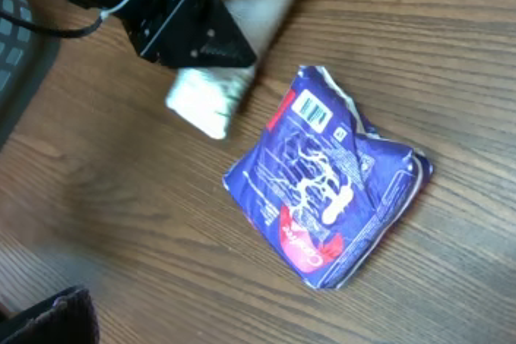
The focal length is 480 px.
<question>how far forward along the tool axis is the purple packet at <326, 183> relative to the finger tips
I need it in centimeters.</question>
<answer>Something like 22.7 centimeters.</answer>
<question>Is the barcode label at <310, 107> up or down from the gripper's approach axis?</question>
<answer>It's down in the gripper's frame.</answer>
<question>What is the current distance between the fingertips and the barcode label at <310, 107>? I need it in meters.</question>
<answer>Approximately 0.273 meters.</answer>
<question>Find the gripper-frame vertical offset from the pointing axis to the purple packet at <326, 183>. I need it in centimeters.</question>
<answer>Move 10.0 centimeters down.</answer>
